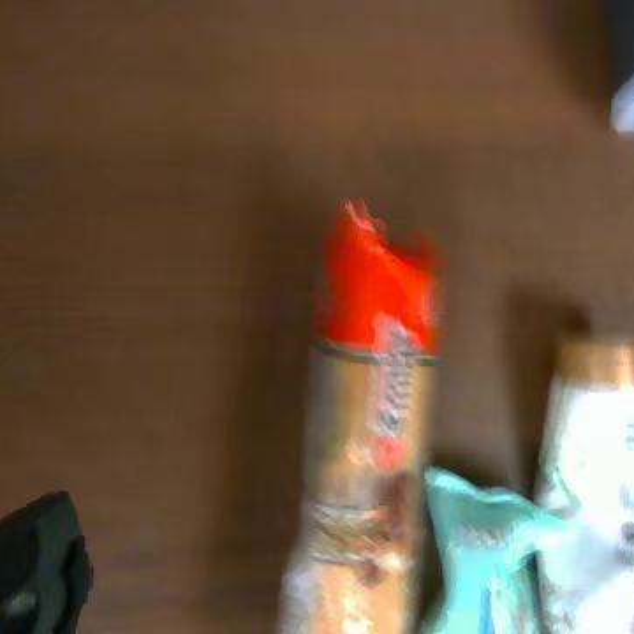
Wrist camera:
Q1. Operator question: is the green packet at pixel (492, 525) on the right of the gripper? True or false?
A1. true

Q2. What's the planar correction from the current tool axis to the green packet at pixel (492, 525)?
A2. right: 7.1 centimeters, down: 17.3 centimeters

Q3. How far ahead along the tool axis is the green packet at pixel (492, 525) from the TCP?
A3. 16.6 centimeters

